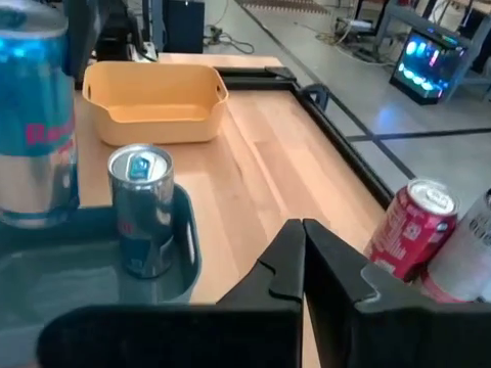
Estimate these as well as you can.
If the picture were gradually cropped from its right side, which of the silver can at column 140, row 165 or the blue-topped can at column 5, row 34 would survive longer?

the blue-topped can

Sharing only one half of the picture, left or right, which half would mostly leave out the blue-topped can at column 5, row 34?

right

